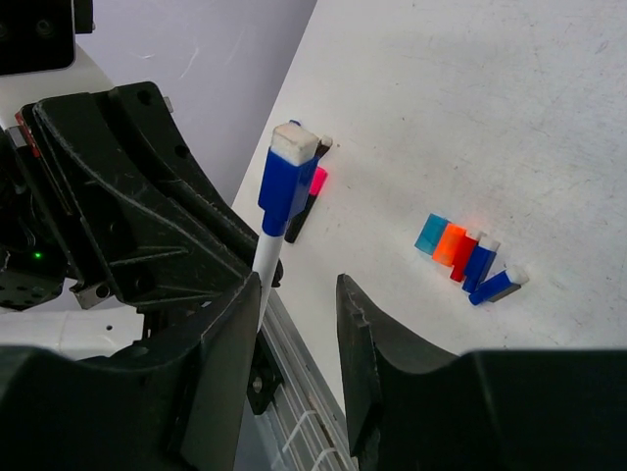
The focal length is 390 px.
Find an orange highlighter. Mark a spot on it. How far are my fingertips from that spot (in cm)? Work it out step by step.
Where the fingertips would meet: pixel (297, 284), depth ~ 14.9 cm
Orange highlighter: pixel (445, 252), depth ~ 28.5 cm
Ahead = object depth - fingertip depth = 28.5 - 14.9 = 13.6 cm
Right of the fingertips ~ 10.4 cm
Down from the fingertips ~ -0.8 cm
Total distance = sqrt(ahead**2 + right**2 + down**2) = sqrt(13.6**2 + 10.4**2 + (-0.8)**2) = 17.1 cm
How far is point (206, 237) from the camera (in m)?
0.16
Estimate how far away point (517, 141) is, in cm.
27.7
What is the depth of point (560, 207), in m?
0.24
